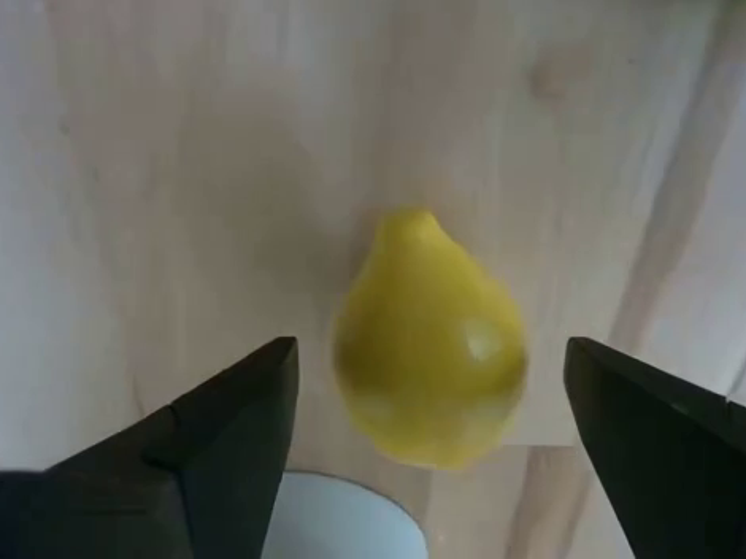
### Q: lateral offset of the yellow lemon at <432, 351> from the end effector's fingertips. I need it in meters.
left 0.004

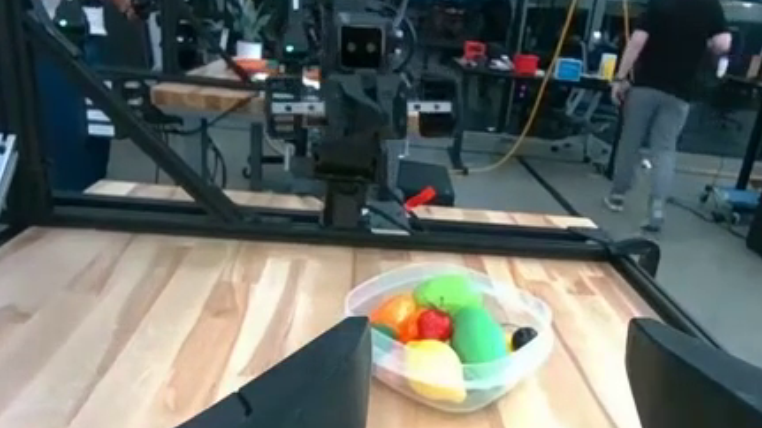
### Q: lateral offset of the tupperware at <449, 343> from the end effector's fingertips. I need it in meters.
left 0.022

